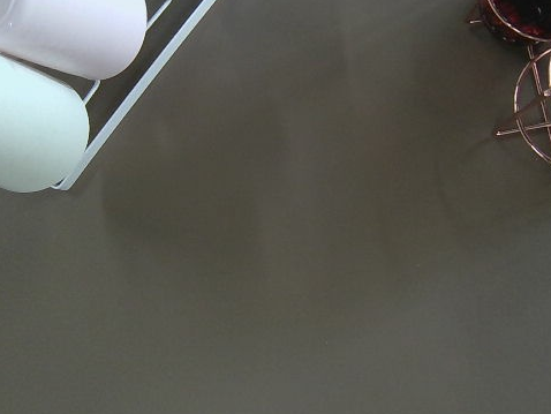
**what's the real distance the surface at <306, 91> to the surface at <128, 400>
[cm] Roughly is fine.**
26 centimetres

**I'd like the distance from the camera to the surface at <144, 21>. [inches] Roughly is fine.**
13 inches

